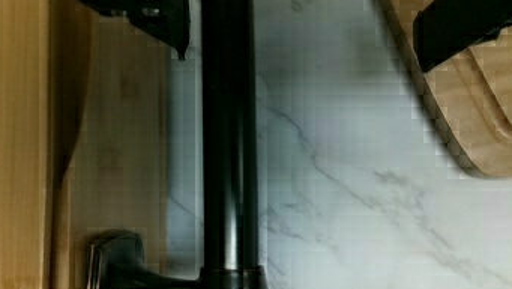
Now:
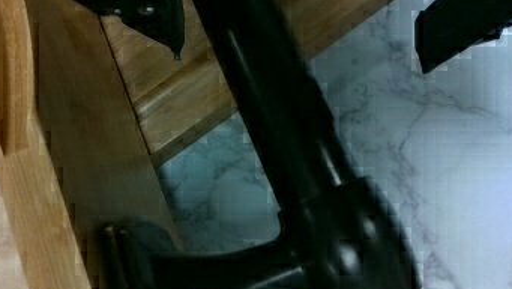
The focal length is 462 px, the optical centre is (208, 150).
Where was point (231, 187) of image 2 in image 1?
out of view
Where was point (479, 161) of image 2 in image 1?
out of view
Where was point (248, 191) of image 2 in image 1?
out of view
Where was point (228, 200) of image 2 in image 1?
out of view
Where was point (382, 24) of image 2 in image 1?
out of view
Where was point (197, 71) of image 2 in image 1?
out of view
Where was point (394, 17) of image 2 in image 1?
out of view
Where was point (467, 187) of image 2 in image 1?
out of view
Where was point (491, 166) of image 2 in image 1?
out of view
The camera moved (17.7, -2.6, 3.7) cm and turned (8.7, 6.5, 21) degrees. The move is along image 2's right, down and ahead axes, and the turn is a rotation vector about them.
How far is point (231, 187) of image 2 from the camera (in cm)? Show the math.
In image 1: out of view, so can't triangulate
Estimated depth ≈ 20.3 cm
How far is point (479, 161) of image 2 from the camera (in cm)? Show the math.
In image 1: out of view, so can't triangulate
Estimated depth ≈ 18.9 cm
